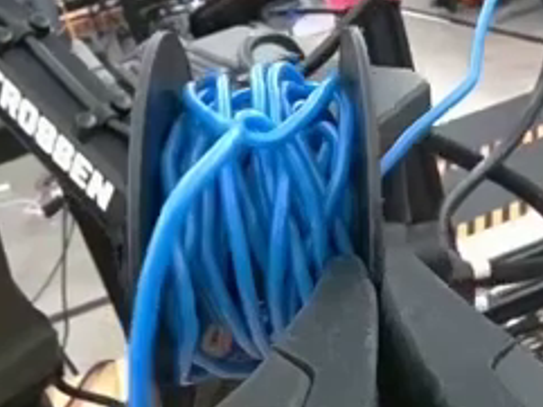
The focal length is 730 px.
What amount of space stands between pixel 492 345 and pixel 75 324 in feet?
8.430

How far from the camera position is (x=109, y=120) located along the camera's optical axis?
346 millimetres

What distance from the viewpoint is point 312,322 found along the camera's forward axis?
78mm

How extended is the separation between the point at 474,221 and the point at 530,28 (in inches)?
80.93

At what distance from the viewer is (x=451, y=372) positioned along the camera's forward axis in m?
0.069

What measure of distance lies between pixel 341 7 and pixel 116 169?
0.865 ft

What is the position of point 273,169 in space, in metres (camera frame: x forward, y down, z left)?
(0.114, -0.005, -0.001)

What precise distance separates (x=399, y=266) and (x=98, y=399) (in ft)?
1.907

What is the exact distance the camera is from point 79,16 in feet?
11.543

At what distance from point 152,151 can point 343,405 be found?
66mm

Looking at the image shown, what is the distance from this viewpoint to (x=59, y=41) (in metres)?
0.377

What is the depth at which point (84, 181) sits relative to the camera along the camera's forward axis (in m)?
0.342

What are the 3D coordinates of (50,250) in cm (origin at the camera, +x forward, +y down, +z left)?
(313.1, 19.5, 92.0)

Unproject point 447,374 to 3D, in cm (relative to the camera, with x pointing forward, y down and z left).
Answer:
(6.9, 1.6, -1.7)

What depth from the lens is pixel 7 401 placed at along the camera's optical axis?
55.5 cm

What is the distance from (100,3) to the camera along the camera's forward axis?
349.2 centimetres

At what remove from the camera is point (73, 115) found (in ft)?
1.139

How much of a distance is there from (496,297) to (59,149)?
0.441 meters
